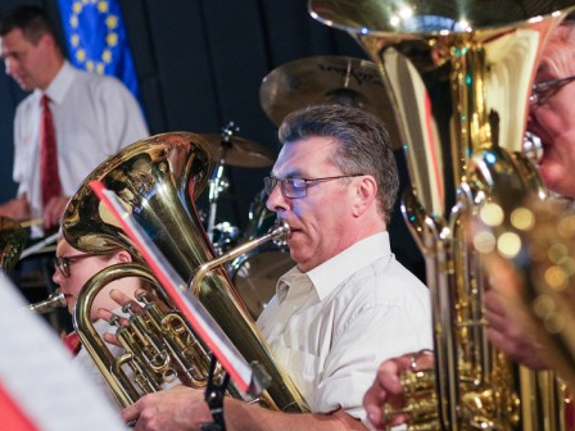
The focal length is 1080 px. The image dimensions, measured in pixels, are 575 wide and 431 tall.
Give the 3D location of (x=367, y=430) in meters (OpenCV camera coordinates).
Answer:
(0.16, 0.42, 2.11)

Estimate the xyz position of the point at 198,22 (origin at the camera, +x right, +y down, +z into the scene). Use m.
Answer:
(-0.45, -0.98, 5.47)

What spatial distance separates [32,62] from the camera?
5.31 meters

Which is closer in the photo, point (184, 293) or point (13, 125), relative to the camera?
point (184, 293)

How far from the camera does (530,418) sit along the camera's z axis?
1.52m

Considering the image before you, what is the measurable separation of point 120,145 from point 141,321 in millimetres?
2750

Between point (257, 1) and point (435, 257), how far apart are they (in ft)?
12.5

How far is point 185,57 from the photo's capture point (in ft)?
18.2

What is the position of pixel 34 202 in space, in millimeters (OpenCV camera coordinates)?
(-1288, -68, 5464)

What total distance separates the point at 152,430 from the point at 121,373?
0.27 metres

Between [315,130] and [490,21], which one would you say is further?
[315,130]

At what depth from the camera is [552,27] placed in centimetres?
162

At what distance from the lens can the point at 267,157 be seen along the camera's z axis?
4.50 meters

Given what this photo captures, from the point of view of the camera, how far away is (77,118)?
17.3 ft

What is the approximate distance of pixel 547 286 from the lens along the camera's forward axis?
119cm

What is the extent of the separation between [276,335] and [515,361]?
108 centimetres

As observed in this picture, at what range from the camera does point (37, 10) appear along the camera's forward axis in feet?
17.4

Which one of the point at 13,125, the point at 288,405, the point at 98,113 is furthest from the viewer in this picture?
the point at 13,125

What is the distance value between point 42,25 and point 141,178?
2970 mm

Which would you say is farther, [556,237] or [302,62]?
[302,62]

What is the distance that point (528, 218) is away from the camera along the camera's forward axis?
1.26 metres

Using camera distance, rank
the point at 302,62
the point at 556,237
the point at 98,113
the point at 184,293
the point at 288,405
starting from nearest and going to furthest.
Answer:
the point at 556,237, the point at 184,293, the point at 288,405, the point at 302,62, the point at 98,113

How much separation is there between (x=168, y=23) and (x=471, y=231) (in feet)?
14.3
